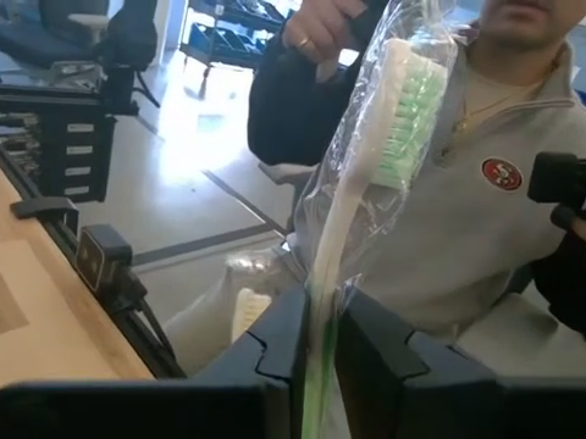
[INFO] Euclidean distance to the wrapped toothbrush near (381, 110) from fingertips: 5 cm.
